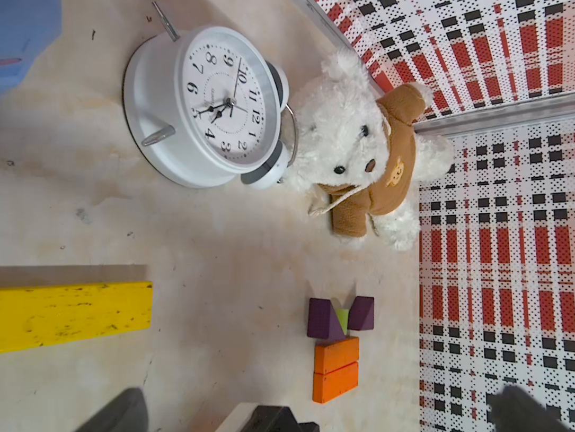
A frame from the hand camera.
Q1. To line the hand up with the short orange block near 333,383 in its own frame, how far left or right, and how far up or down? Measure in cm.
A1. Shift 1.8 cm to the right and 28.5 cm down.

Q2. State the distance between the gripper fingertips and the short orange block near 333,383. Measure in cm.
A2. It's 36.7 cm.

